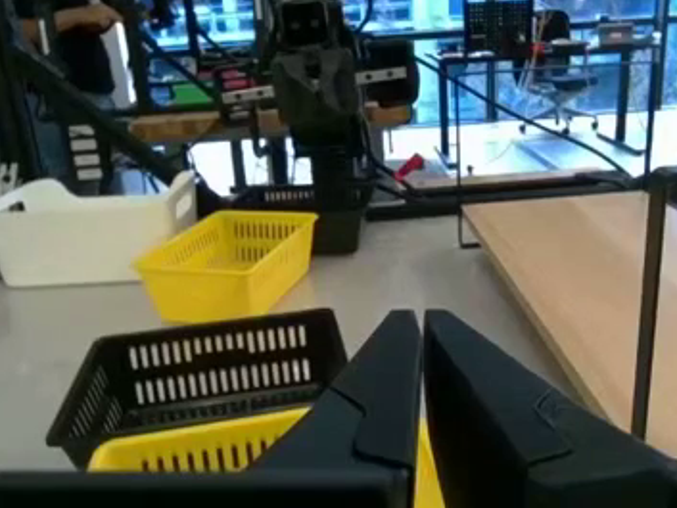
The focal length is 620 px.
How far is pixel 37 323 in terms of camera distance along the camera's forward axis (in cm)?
53.8

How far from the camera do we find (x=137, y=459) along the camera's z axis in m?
0.294

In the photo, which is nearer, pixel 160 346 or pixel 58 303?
pixel 160 346

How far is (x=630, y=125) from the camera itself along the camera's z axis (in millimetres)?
3028

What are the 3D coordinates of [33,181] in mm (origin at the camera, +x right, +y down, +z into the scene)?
(-360, -87, 756)

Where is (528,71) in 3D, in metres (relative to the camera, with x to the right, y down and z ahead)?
(0.901, -0.862, 2.891)

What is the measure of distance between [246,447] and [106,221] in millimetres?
402

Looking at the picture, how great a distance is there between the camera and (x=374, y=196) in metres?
0.735

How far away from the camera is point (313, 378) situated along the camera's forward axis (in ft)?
1.430

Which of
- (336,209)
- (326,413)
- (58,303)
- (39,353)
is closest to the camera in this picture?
(326,413)

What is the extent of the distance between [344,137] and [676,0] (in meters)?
2.985

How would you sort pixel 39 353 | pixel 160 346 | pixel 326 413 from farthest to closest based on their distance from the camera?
pixel 39 353 → pixel 160 346 → pixel 326 413

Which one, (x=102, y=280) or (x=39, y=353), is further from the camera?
(x=102, y=280)

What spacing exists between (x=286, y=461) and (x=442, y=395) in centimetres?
3.5

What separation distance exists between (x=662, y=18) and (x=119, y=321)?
323.0cm

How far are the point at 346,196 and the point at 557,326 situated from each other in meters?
0.335

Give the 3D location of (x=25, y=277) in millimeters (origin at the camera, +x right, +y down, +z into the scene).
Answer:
(-316, 23, 649)

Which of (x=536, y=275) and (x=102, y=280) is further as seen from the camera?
(x=102, y=280)

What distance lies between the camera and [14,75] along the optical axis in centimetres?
72.6

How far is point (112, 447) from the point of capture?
0.292m

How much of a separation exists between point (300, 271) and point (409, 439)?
1.722 ft

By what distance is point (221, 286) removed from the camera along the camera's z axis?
1.721ft

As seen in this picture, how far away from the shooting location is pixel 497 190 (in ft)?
2.422
